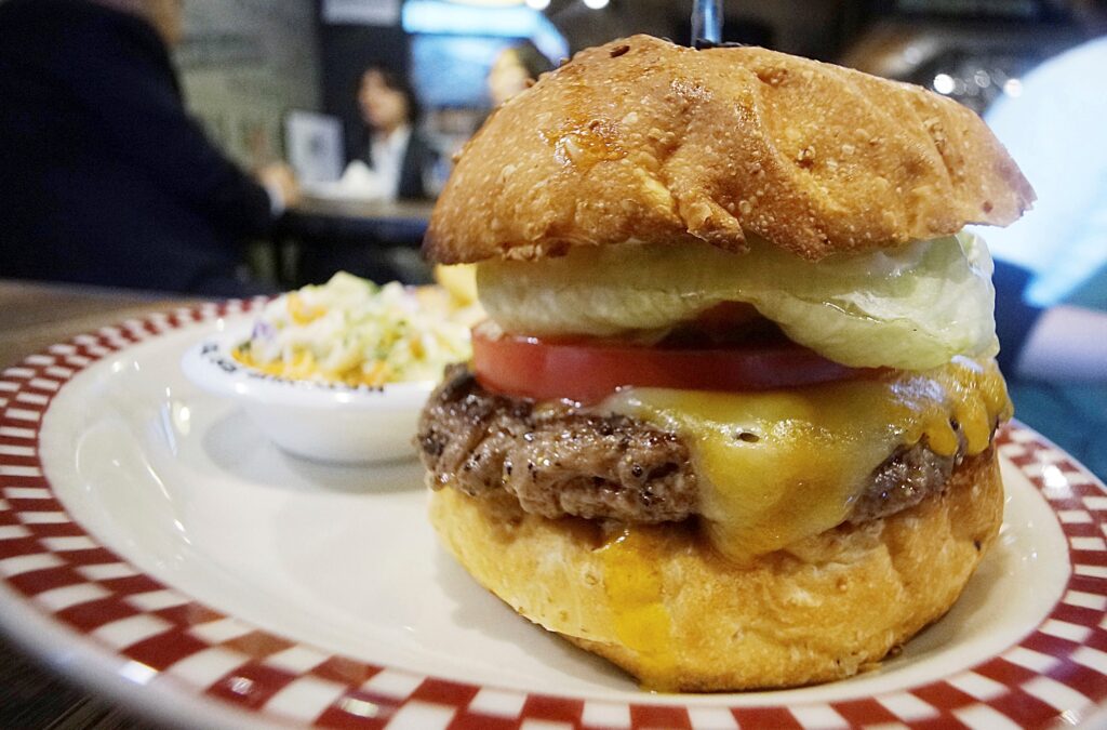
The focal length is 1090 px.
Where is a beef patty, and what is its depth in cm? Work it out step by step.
Position in the image: (603, 458)
Edge pixels: (417, 440), (939, 489)
Apparent size = sqrt((939 - 417)**2 + (489 - 440)**2) = 524 px
Actual size ~ 10.1 cm
Depth = focal length * actual size / apparent size = 1090 * 10.1 / 524 = 21.0 cm
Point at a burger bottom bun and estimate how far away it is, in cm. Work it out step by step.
Position in the image: (732, 600)
Edge pixels: (489, 587), (971, 574)
Apparent size = sqrt((971 - 489)**2 + (587 - 574)**2) = 482 px
Actual size ~ 9.3 cm
Depth = focal length * actual size / apparent size = 1090 * 9.3 / 482 = 21.0 cm
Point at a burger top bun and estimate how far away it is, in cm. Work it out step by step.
Position in the image: (721, 160)
Edge pixels: (455, 169), (1004, 155)
Apparent size = sqrt((1004 - 455)**2 + (169 - 155)**2) = 549 px
Actual size ~ 10.0 cm
Depth = focal length * actual size / apparent size = 1090 * 10.0 / 549 = 19.9 cm
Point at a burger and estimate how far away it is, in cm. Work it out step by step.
Position in the image: (723, 363)
Edge pixels: (719, 687), (728, 49)
Apparent size = sqrt((728 - 719)**2 + (687 - 49)**2) = 638 px
Actual size ~ 12.1 cm
Depth = focal length * actual size / apparent size = 1090 * 12.1 / 638 = 20.7 cm
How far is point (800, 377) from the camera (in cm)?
21.1
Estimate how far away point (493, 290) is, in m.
0.231
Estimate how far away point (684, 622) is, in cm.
20.6
